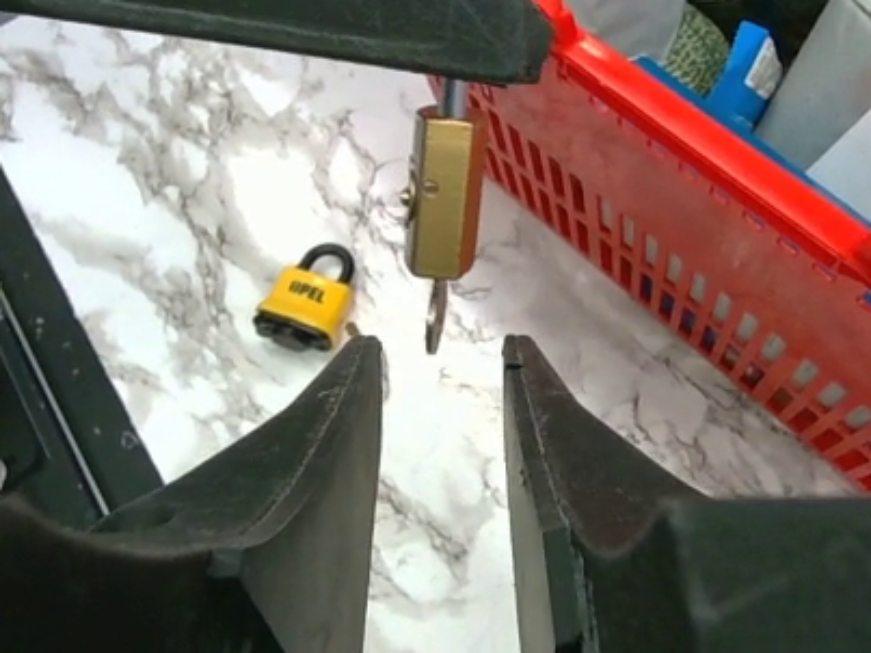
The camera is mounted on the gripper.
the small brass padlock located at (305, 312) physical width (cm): 4.4
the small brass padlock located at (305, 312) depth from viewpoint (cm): 48.9
